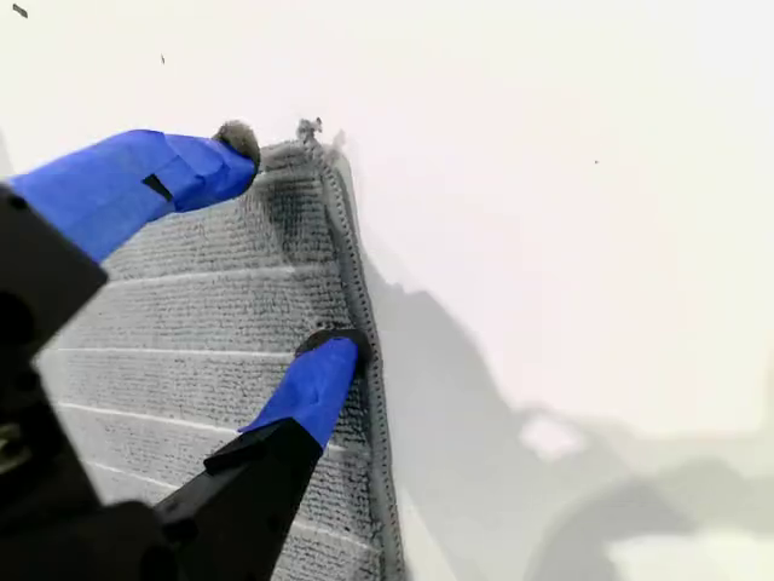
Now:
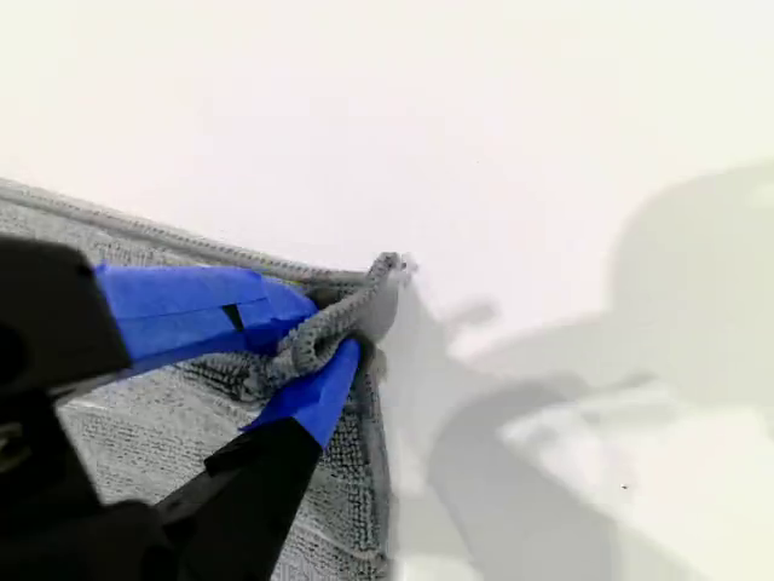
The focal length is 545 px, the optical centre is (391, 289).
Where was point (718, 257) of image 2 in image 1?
out of view
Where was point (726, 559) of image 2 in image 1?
out of view
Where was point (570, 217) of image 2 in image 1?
out of view
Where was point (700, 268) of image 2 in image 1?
out of view
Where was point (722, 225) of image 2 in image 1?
out of view
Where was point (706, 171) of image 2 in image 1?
out of view
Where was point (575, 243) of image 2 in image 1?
out of view
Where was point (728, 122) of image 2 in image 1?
out of view
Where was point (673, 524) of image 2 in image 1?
out of view
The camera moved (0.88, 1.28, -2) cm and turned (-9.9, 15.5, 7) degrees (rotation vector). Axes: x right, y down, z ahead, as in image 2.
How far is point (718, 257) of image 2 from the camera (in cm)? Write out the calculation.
Match in image 1: out of view, so can't triangulate
Depth by eye: about 12.5 cm
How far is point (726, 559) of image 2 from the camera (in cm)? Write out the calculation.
Match in image 1: out of view, so can't triangulate
Depth by eye: about 13.8 cm
